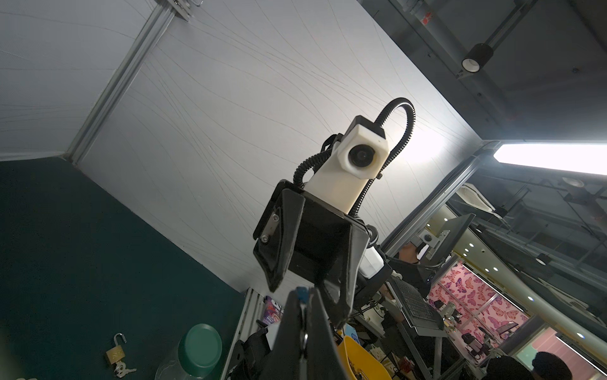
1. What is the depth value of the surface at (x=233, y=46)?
It's roughly 670 millimeters from the lens.
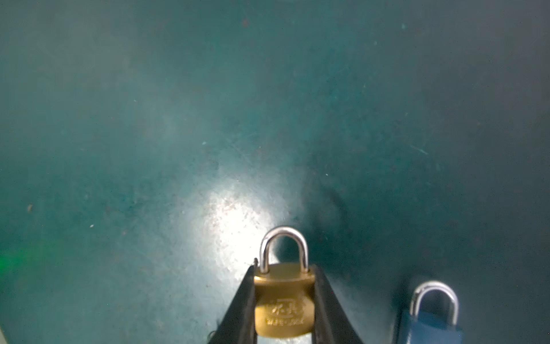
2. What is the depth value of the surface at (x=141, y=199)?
It's roughly 130 millimeters from the lens.
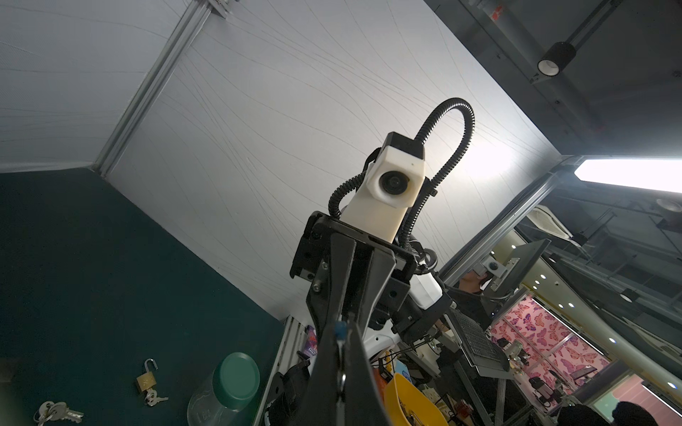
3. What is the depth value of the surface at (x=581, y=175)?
It's roughly 597 millimeters from the lens.
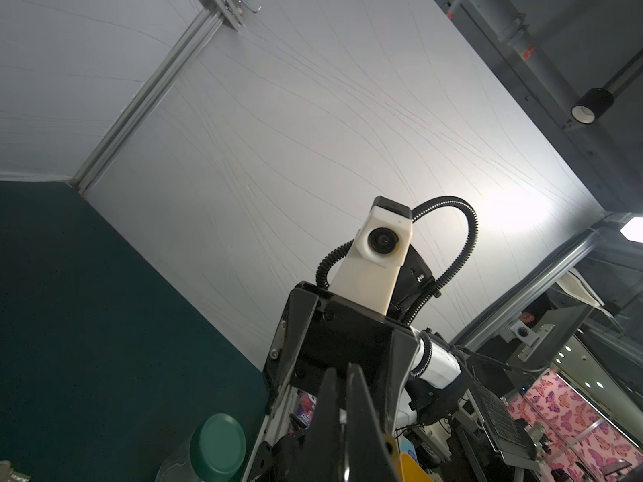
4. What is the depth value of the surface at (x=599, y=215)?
It's roughly 656 millimeters from the lens.
